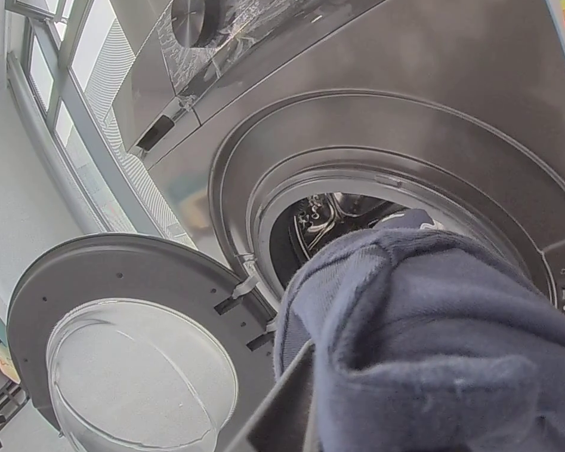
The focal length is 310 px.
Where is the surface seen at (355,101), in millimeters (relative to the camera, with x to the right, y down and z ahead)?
(50, -86, 201)

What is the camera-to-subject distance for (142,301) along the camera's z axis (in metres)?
0.422

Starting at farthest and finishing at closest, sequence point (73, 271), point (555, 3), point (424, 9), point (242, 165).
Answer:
point (73, 271) > point (242, 165) > point (424, 9) > point (555, 3)

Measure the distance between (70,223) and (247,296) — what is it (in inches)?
151.47

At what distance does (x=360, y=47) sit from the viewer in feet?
0.559

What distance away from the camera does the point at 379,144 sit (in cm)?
21.6

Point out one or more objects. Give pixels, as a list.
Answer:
- garment (449,338)

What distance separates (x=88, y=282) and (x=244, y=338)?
23.0 centimetres

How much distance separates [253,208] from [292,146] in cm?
11.3

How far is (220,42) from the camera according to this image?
8.86 inches

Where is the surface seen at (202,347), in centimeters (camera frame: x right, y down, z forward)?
(-11.7, 17.4, 44.3)

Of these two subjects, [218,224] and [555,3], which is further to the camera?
[218,224]

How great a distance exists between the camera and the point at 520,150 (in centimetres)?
14.9

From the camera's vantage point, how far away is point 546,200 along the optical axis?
0.158 meters

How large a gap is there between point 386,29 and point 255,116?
0.140 m

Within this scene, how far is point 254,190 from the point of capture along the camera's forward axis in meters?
0.340

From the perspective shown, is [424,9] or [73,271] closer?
[424,9]

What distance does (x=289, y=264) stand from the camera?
0.445 m
